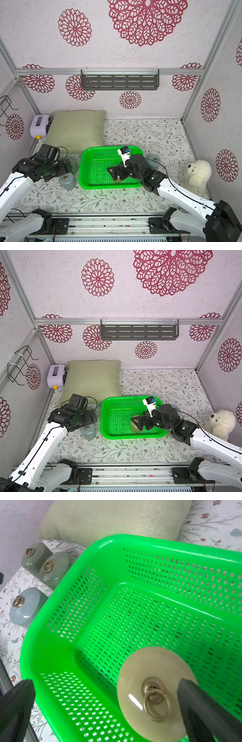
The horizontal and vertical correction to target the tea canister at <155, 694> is 46mm to the right and 52mm down.
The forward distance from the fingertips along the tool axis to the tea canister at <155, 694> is 34mm.
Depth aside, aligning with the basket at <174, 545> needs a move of 94mm to the right and 56mm up.
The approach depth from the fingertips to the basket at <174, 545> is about 166mm.
